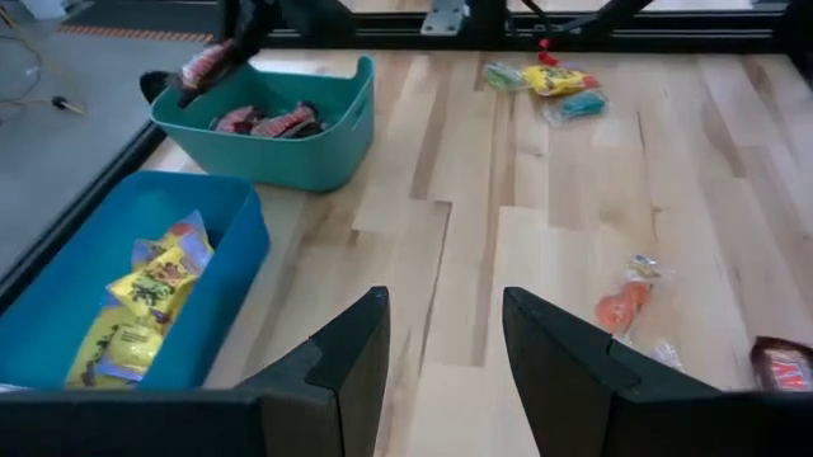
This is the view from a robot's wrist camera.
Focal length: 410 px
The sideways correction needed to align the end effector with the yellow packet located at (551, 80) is 148 mm right.
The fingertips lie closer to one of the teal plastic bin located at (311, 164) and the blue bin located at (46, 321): the teal plastic bin.
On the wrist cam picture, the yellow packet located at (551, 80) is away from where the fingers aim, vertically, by 59 mm up.
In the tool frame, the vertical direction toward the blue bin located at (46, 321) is down.
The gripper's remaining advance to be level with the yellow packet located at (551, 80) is 397 mm.
